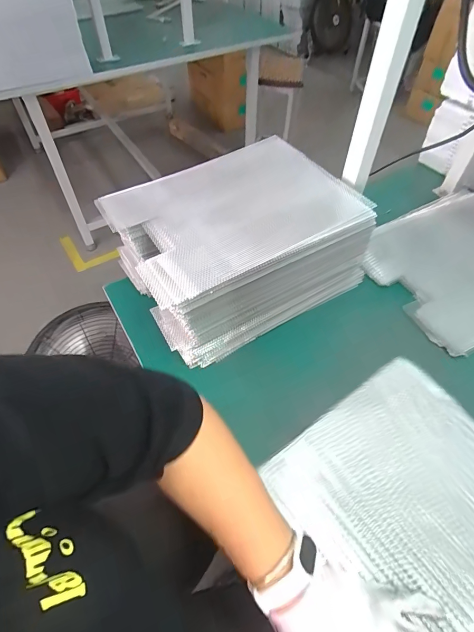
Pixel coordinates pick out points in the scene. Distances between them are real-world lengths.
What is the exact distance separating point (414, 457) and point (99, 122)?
8.278 ft

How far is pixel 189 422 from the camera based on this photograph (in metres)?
0.34

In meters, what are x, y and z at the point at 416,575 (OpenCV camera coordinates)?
(0.189, 0.273, 0.384)

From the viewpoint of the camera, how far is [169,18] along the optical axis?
1560 millimetres

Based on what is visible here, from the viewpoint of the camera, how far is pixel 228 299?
1.579 feet

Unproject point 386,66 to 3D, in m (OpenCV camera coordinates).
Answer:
(0.196, -0.327, 0.480)

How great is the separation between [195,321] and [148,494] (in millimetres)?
263

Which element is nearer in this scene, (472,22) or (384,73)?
(384,73)

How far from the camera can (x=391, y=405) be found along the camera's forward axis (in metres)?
0.48

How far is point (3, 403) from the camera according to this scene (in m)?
0.23

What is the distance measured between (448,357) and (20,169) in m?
2.55

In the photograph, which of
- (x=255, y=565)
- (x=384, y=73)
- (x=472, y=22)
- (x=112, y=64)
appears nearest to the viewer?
(x=255, y=565)

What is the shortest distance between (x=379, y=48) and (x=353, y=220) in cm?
21.5

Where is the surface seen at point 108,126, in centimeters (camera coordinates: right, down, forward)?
(-78.0, -115.6, 223.1)

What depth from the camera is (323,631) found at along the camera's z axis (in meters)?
0.33

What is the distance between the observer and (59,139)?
2.15m

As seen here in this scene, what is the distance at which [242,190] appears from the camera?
544 mm

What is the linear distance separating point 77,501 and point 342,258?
18.77 inches

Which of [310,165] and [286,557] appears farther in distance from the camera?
[310,165]

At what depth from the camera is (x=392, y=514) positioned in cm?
42.0

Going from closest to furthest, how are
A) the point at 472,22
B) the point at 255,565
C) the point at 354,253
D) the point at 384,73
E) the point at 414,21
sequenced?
1. the point at 255,565
2. the point at 414,21
3. the point at 384,73
4. the point at 354,253
5. the point at 472,22

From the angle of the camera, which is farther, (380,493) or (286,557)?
(380,493)

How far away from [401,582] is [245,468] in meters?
0.21
